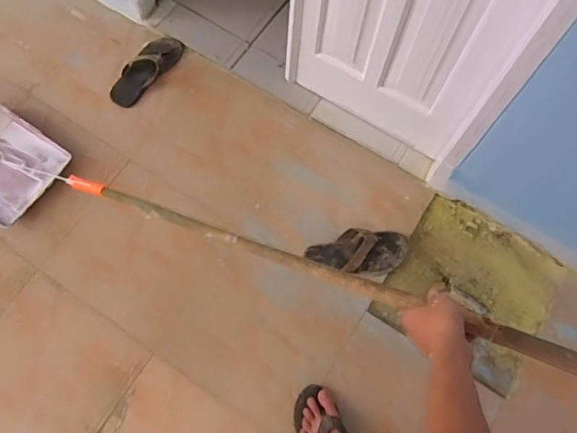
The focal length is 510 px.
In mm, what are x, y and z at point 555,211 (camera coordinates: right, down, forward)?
(678, -14, 1335)

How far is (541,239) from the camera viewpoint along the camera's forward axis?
4.689 ft

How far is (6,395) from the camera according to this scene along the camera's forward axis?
1262 millimetres

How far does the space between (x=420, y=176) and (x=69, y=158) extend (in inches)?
40.86

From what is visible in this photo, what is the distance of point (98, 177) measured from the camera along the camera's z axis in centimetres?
147.1

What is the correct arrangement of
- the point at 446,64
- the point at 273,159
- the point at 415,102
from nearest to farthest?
the point at 446,64, the point at 415,102, the point at 273,159

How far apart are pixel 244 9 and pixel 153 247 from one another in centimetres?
87.1

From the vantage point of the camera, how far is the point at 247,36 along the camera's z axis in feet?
5.416

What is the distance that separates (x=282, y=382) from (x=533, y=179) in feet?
2.649

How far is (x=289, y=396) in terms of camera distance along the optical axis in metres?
1.293

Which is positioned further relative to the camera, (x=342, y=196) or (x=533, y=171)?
(x=342, y=196)

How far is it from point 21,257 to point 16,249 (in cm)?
3.0

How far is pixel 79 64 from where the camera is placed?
5.355 feet

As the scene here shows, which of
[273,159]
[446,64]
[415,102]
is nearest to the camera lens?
[446,64]

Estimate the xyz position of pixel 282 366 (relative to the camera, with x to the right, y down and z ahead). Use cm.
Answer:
(-1.8, 38.6, 131.7)

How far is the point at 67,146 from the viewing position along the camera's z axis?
149.6 centimetres

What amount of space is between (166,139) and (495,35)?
0.919 metres

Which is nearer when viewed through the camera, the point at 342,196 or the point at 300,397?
the point at 300,397

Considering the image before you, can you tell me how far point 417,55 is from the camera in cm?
125.7

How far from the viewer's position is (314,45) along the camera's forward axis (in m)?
1.387

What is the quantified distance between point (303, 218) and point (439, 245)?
0.398 metres

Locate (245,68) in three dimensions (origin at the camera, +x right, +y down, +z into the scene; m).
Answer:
(-0.139, -0.474, 1.613)

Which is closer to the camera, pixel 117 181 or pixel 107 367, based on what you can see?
pixel 107 367
